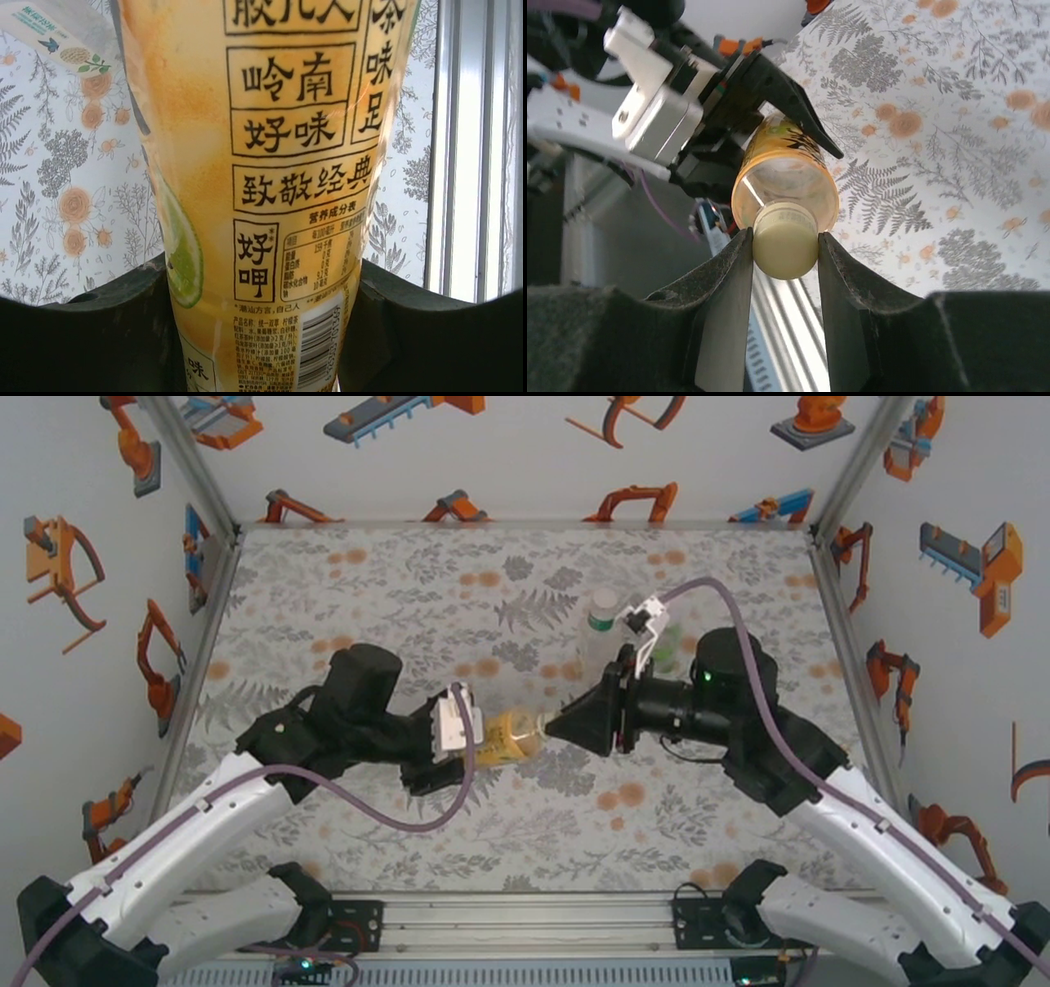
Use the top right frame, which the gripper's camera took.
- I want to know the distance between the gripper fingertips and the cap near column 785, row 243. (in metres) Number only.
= 0.009
